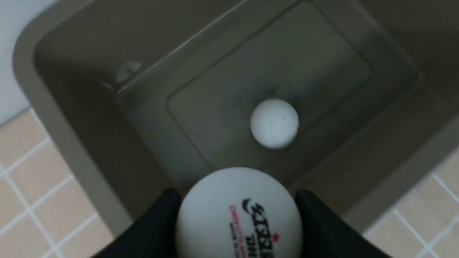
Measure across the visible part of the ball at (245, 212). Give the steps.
Physical span ≈ 3.6 cm
Endpoints: (178, 212), (298, 212)
Span in pixels = 298 − 178 = 120 px
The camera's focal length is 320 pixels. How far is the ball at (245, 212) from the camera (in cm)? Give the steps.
Distance from the camera = focal length × physical span / span in pixels = 320 × 3.6 / 120 = 9.6 cm
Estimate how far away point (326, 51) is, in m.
0.306
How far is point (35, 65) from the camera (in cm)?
20.2
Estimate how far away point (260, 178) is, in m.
0.101
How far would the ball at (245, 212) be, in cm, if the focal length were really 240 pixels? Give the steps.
Distance from the camera = focal length × physical span / span in pixels = 240 × 3.6 / 120 = 7.2 cm
